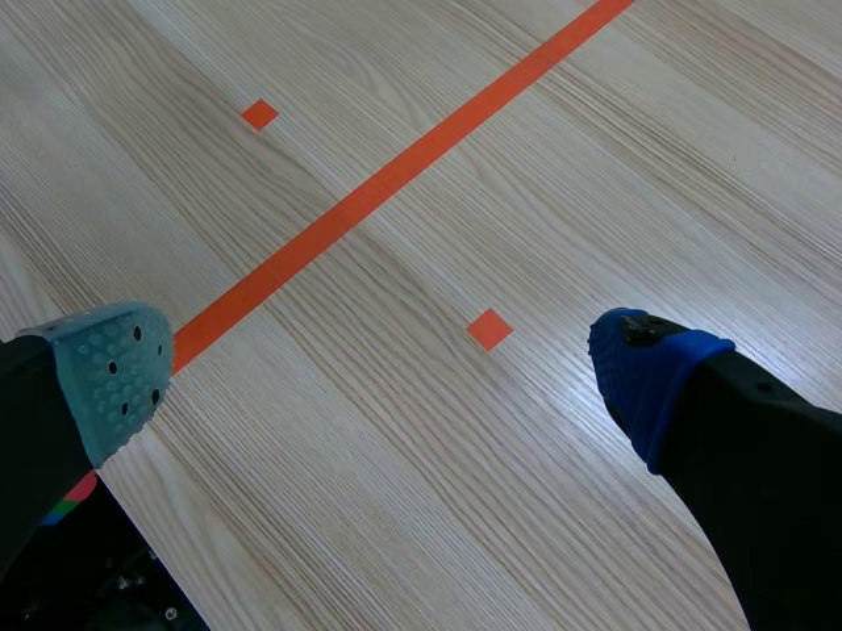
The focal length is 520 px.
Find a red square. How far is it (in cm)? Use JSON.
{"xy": [490, 327], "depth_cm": 30.1}
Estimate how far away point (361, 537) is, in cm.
26.2
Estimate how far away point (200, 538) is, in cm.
26.1
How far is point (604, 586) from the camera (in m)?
0.254
